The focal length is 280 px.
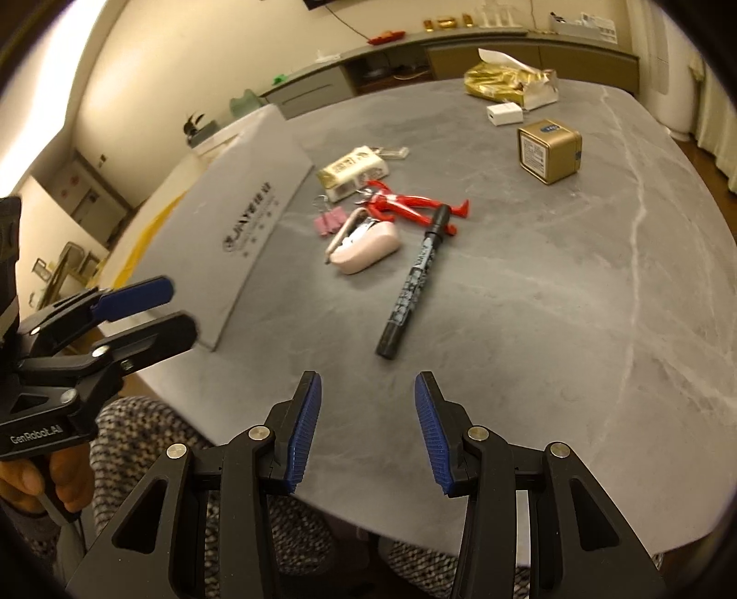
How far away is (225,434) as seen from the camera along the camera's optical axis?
214mm

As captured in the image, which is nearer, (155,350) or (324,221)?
(155,350)

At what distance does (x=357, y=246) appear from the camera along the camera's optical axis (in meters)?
0.230

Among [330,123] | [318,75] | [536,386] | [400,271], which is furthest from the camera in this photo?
[318,75]

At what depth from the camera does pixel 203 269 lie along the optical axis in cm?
25.1

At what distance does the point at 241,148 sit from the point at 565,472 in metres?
0.368

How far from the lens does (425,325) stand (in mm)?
198

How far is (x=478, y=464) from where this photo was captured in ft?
0.217

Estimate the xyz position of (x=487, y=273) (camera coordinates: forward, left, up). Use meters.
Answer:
(0.198, -0.092, 0.024)

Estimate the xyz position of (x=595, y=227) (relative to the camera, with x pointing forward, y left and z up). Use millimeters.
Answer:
(174, -195, 65)

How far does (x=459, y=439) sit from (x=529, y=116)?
416 millimetres

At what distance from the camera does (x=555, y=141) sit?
0.584ft

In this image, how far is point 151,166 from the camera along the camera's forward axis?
275.2cm

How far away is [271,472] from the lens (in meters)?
0.066

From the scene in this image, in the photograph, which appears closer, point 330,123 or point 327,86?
point 330,123

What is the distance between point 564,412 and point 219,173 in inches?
14.15

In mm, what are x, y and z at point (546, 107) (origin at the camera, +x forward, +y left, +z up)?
(279, -270, 293)

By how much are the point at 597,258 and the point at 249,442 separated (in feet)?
0.804

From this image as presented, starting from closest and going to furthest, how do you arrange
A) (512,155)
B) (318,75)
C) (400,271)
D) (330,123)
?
1. (400,271)
2. (512,155)
3. (330,123)
4. (318,75)

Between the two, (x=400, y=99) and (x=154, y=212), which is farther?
(x=400, y=99)

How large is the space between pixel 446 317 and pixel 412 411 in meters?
0.069

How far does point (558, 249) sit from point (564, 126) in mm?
134

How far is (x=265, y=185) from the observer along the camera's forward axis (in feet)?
1.023
